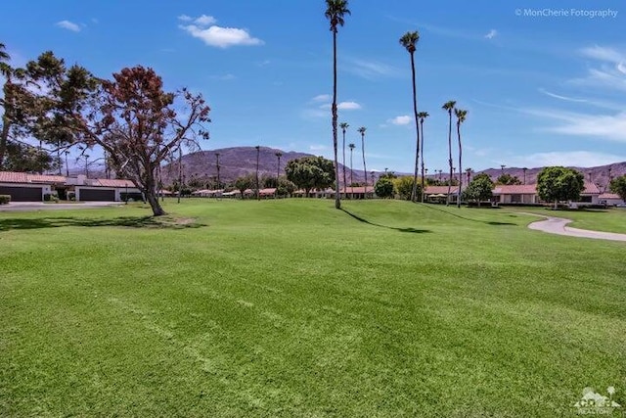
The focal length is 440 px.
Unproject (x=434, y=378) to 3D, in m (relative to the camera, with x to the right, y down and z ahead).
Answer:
(1.38, 1.91, 4.93)

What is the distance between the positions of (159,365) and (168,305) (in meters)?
1.91

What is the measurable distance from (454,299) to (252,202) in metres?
31.6

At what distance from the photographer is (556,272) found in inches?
401

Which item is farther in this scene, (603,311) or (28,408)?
(603,311)

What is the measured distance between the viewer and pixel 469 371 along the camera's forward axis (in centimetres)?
508

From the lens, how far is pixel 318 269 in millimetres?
9570

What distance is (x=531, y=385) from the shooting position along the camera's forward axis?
15.9ft

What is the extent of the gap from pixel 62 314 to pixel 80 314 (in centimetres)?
26

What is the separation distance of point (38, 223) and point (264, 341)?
18657 mm

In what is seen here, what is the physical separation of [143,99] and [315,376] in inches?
944

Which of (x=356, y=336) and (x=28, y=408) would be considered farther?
(x=356, y=336)

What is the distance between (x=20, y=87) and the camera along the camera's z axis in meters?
23.3

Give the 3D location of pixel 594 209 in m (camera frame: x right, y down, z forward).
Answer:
(45.94, 0.00, 71.25)

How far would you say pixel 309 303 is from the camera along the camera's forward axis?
23.4 ft

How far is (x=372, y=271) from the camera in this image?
9.55 m

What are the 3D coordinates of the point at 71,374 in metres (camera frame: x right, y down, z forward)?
(-2.68, 1.84, 4.85)

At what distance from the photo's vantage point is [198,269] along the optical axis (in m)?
9.15

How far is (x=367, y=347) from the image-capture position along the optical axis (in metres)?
5.62

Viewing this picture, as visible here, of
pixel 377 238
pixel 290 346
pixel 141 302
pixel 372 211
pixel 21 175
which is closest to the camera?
pixel 290 346

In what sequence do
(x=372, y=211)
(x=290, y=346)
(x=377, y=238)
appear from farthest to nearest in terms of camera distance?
1. (x=372, y=211)
2. (x=377, y=238)
3. (x=290, y=346)

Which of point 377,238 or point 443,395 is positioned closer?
point 443,395

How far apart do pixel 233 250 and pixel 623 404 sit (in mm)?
9110
